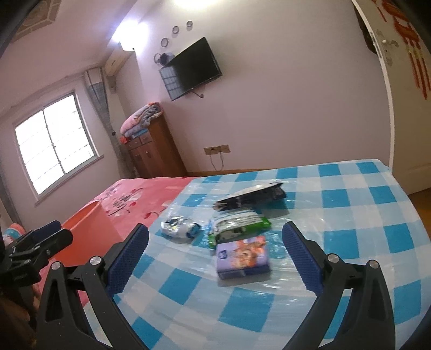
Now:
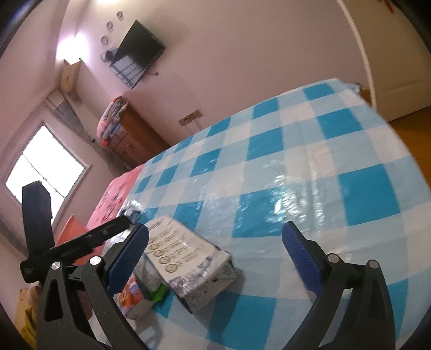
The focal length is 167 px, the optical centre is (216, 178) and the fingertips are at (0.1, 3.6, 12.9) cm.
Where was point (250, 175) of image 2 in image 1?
[329, 219]
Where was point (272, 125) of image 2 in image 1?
[338, 186]
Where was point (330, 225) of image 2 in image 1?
[381, 253]
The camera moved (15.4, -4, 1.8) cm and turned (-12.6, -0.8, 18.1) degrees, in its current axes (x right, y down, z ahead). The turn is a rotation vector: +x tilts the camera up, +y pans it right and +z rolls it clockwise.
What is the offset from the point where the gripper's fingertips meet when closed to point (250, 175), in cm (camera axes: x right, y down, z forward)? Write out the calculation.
In image 1: (329, 219)
Lens distortion: too large to triangulate
Estimated depth ≈ 20.9 cm
Right of the camera = (x - centre x) × depth / focal length = (250 - 216) × 20.9 / 167 = 4.3 cm
Down from the camera = (y - centre y) × depth / focal length = (175 - 178) × 20.9 / 167 = -0.4 cm
From the fingertips = (right, down, depth) - fingertips = (4.3, -0.4, 20.9) - (0.1, 3.6, 12.9) = (4.2, -4.0, 8.0) cm
Between the fingers? no
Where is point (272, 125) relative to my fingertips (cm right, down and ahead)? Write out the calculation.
In image 1: (338, 186)
Lens distortion: too large to triangulate
Estimated depth ≈ 24.9 cm
Right of the camera ≈ 8.9 cm
Down from the camera ≈ -8.5 cm
From the fingertips = (right, down, depth) - fingertips = (8.9, -8.5, 24.9) - (0.1, 3.6, 12.9) = (8.8, -12.1, 12.0) cm
Between the fingers? no
